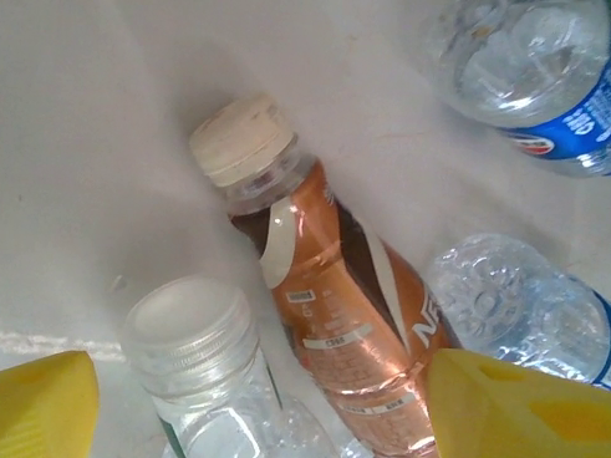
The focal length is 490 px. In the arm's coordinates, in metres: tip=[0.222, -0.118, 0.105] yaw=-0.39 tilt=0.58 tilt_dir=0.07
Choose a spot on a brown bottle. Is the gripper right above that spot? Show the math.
Brown bottle: at (365, 324)
Where the gripper would land: (129, 251)
Error right in the picture: about 0.062 m
Error up in the picture: about -0.022 m
Picture right, in the arm's axes = (cos(yaw), sin(yaw)) = (cos(-0.39), sin(-0.39)) = (0.925, -0.380)
Picture up, in the arm's axes = (-sin(yaw), cos(yaw)) = (0.380, 0.925)
Move = error right * picture right + error up * picture up = 0.062 * (0.925, -0.380) + (-0.022) * (0.380, 0.925) = (0.049, -0.044) m
Target = tip + move = (0.222, -0.118) + (0.049, -0.044) = (0.271, -0.162) m
Length of the move = sqrt(0.049^2 + (-0.044)^2) = 0.066 m
Lined up (within 0.02 m)? 0.066 >= 0.02, so no
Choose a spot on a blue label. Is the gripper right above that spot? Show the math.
Blue label: at (599, 118)
Where the gripper would land: (129, 251)
Error right in the picture: about 0.177 m
Error up in the picture: about 0.040 m
Picture right, in the arm's axes = (cos(yaw), sin(yaw)) = (cos(-0.39), sin(-0.39)) = (0.925, -0.380)
Picture up, in the arm's axes = (-sin(yaw), cos(yaw)) = (0.380, 0.925)
Move = error right * picture right + error up * picture up = 0.177 * (0.925, -0.380) + 0.040 * (0.380, 0.925) = (0.179, -0.030) m
Target = tip + move = (0.222, -0.118) + (0.179, -0.030) = (0.401, -0.148) m
Length of the move = sqrt(0.179^2 + (-0.030)^2) = 0.181 m
Lined up (within 0.02 m)? 0.181 >= 0.02, so no
